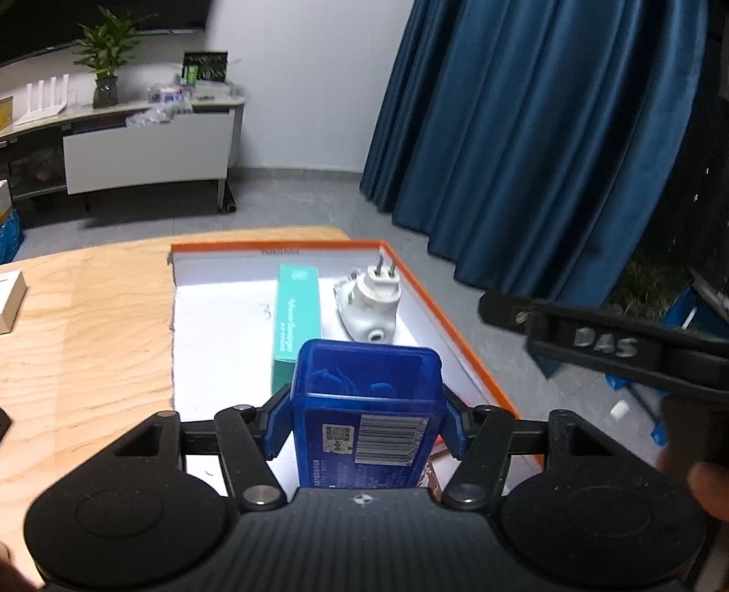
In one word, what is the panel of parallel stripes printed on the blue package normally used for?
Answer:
Scanning
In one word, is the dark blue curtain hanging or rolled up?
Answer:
Hanging
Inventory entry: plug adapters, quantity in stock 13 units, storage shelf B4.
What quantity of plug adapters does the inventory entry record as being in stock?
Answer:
The entry records 13 units in stock.
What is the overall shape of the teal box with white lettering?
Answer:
A long rectangular box
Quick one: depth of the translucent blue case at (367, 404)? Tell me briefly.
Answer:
11.6 cm or so.
